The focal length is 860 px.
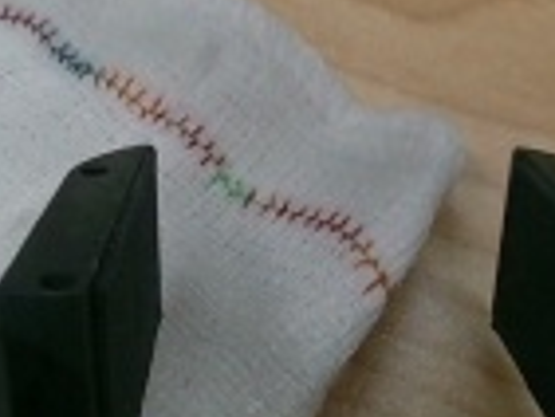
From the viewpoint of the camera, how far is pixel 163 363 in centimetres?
9.8

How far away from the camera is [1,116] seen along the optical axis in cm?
13.1

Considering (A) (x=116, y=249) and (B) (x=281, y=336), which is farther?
(B) (x=281, y=336)

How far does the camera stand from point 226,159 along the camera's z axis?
118 mm

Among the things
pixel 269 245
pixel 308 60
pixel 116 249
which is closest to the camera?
pixel 116 249

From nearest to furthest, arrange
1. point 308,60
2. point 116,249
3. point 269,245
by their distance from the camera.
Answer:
1. point 116,249
2. point 269,245
3. point 308,60

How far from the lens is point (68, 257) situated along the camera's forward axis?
7.4cm

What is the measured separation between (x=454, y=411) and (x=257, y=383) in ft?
0.09

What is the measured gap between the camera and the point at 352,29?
14.0 cm

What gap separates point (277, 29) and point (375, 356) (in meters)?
0.05

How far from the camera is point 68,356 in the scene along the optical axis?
6.9 cm

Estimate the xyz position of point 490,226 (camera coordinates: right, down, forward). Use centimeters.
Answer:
(3.0, 0.2, 12.3)

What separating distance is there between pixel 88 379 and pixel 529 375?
47mm

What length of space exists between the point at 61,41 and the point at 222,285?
5.9cm

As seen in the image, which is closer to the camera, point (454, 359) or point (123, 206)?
point (123, 206)

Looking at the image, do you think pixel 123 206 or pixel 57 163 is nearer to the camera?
pixel 123 206

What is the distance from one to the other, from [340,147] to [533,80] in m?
0.04

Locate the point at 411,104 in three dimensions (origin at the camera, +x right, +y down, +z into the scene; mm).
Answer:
(21, -16, 133)

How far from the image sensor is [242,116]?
122 mm

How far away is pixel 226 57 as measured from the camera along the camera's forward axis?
13.2cm

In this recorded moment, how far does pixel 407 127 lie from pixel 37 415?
0.07 m

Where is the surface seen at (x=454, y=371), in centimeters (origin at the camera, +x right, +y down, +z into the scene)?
(2.3, 2.2, 11.4)

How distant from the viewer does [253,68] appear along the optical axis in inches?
5.11
